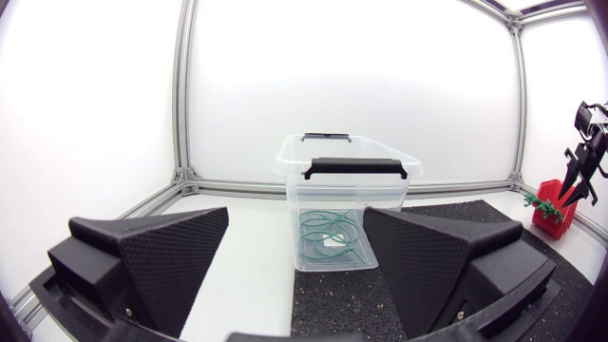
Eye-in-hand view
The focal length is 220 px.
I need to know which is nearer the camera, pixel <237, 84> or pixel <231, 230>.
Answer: Pixel <231, 230>
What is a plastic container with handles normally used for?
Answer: Storing and carrying items.
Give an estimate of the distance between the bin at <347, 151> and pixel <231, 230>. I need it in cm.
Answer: About 31.8 cm
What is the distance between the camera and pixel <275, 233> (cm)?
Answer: About 42.6 cm
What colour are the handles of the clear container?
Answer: The handles of the clear container are black.
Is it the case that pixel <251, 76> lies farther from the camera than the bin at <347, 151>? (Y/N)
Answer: Y
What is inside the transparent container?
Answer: A thin, coiled cord-like item is inside the transparent container.
